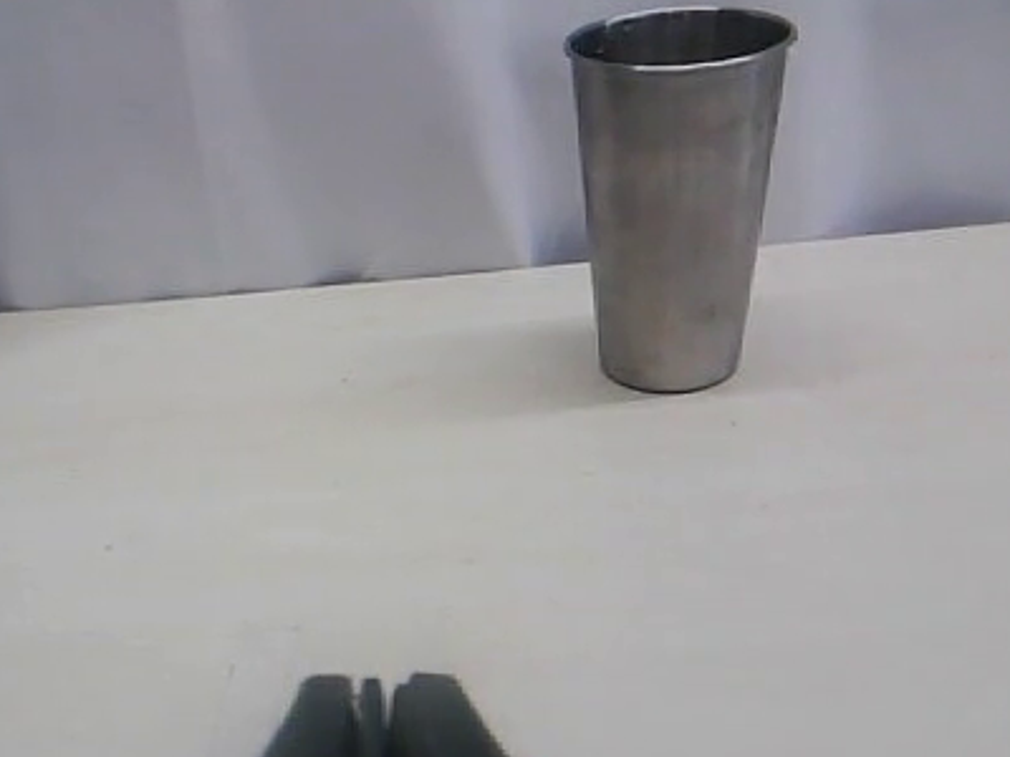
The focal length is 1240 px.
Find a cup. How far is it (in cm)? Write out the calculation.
Position in the image: (677, 195)
Edges: (680, 8), (680, 392)
Size in pixels = 392 - 8 = 384 px
Real size ≈ 16.0 cm
Distance from the camera = focal length * real size / size in pixels = 1240 * 16.0 / 384 = 51.7 cm
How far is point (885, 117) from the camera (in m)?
0.644
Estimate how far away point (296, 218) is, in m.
0.667
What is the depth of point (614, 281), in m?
0.529
